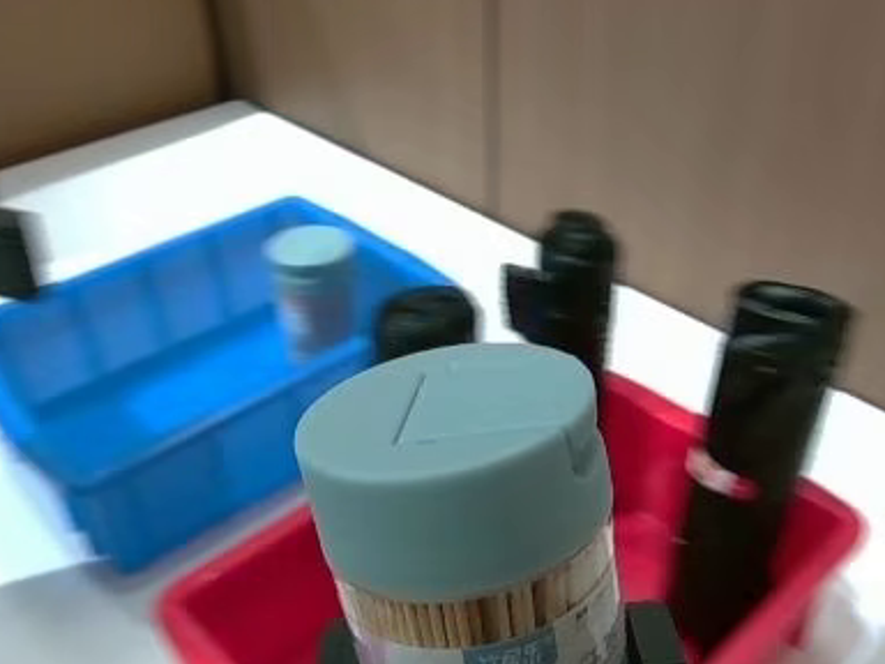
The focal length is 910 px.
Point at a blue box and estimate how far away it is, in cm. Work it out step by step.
Position in the image: (146, 383)
Edge pixels: (25, 458), (394, 249)
Size in the image = √((394 - 25)² + (458 - 249)²) = 424 px
Physical size ≈ 23.9 cm
Depth = focal length × physical size / size in the image = 910 × 23.9 / 424 = 51.3 cm
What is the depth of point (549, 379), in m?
0.139
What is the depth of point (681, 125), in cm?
56.6
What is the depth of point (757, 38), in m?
0.504
